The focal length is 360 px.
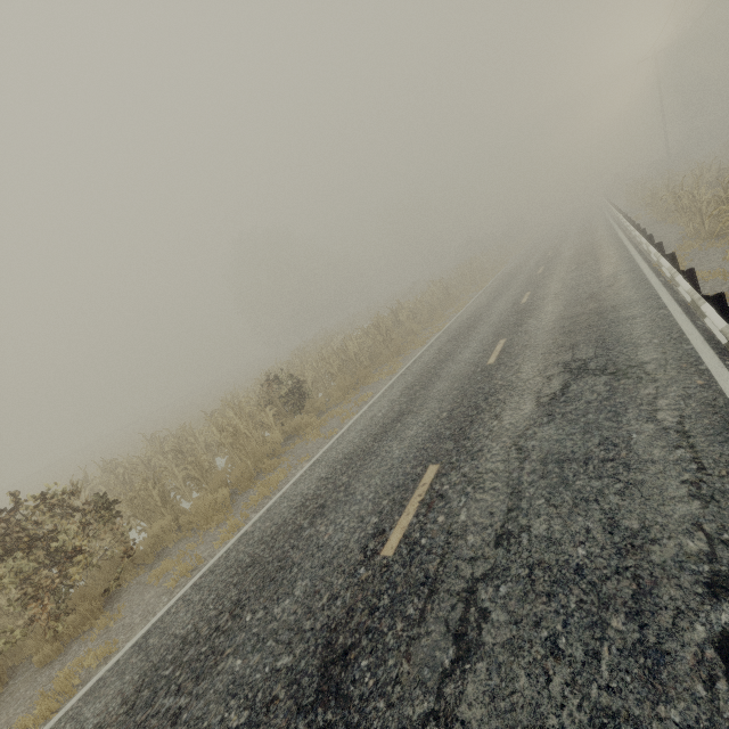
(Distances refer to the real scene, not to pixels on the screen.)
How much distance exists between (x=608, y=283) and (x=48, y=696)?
592 inches

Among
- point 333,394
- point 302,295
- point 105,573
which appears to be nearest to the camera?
point 105,573

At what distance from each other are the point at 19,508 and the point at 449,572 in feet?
25.1

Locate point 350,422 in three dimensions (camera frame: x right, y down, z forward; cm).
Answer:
(-39, 157, 995)

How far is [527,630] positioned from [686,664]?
95cm

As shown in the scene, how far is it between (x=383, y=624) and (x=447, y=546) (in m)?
1.03

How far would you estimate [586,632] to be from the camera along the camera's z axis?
2660 millimetres

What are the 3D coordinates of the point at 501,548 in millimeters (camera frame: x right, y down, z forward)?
(1375, 1842, 3650)

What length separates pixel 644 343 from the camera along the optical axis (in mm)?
6508

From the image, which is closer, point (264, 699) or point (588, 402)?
point (264, 699)

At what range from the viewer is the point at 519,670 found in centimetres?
261

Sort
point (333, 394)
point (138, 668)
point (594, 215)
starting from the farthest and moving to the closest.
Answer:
point (594, 215) > point (333, 394) > point (138, 668)

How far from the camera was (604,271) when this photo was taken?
12.7m

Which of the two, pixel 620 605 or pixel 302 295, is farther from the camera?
pixel 302 295

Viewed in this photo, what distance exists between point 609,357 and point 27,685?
426 inches

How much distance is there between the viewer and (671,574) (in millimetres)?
2789

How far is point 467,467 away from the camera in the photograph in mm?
5211

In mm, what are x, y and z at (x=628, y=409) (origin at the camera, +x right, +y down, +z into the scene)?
(3552, 606, 4910)

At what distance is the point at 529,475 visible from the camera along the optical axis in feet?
14.7

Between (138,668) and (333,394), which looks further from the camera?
(333,394)

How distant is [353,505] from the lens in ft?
18.5
